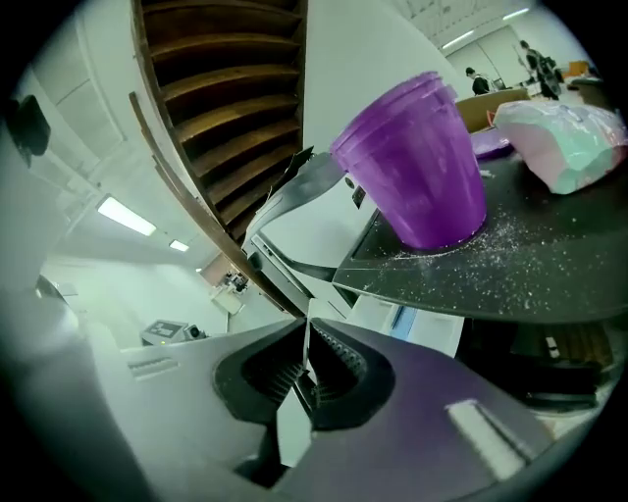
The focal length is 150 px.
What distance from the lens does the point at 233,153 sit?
978 millimetres

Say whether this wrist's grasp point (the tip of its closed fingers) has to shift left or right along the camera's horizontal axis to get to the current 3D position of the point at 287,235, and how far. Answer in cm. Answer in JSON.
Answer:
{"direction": "left", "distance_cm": 7.7}

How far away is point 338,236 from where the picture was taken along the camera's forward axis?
470 mm

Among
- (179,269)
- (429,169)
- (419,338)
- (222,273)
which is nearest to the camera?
(429,169)

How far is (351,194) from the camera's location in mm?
517

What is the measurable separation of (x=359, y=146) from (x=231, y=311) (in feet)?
15.165

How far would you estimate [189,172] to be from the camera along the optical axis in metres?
0.756

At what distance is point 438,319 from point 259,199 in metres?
1.732

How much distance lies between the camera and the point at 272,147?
135.8cm

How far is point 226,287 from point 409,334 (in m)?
4.507

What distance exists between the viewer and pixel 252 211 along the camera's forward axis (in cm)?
165.3

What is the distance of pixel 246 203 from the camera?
1.450 meters

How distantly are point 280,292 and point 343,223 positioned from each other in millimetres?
1312

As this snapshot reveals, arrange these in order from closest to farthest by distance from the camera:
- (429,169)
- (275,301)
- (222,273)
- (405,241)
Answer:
1. (429,169)
2. (405,241)
3. (275,301)
4. (222,273)

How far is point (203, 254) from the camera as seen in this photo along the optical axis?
3.858 metres

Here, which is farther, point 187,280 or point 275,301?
point 187,280

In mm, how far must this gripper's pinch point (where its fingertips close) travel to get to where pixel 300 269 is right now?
480

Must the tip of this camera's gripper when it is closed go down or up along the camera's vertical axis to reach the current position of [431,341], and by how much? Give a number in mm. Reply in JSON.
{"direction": "down", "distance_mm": 49}

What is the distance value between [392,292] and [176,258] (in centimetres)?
498.0

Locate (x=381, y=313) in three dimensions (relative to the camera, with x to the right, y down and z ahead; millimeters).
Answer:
(104, 100, 200)

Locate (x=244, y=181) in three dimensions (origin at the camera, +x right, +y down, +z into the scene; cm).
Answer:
(-62.1, -60.4, 124.4)

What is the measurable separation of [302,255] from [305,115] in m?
1.522

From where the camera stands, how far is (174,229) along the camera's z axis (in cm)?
252.8

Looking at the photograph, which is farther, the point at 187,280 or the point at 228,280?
the point at 228,280

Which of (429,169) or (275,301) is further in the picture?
(275,301)

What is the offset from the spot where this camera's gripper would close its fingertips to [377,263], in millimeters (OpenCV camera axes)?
(104, -29, 102)

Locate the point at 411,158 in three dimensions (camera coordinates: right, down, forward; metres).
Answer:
(0.087, -0.078, 0.104)
